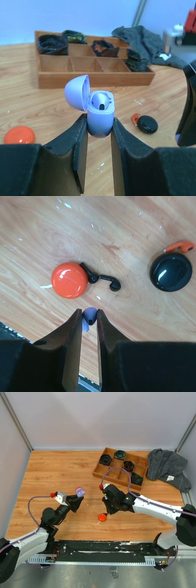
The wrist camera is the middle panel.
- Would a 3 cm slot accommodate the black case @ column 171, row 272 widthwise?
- No
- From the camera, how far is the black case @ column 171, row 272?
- It's roughly 18.7 cm from the lens.
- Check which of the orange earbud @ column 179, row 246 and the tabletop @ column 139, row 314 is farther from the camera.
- Probably the tabletop.
